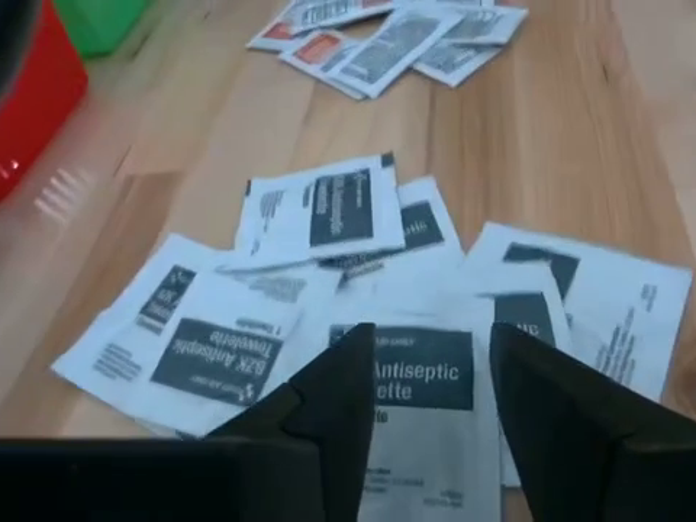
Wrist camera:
At what distance from the camera does the point at (9,160) appear, in inches? Use a full sentence.
The point at (9,160) lies at roughly 8.7 inches from the camera.

Give me the range from the camera to the point at (293,34). I need it in inches. Use a full sentence.
From the viewpoint of this photo, the point at (293,34) is 9.6 inches away.

So how far away from us is the point at (450,438) in this picture, in inches? Use a full sentence.
The distance from the camera to the point at (450,438) is 4.2 inches.

distance from camera to the point at (313,274), in inches? Use a full sentence.
Along the camera's viewing axis, the point at (313,274) is 5.7 inches out.

Let me know the depth of the point at (683,254). I need it in inches. Use a full sentence.
Seen from the camera, the point at (683,254) lies at a depth of 4.7 inches.

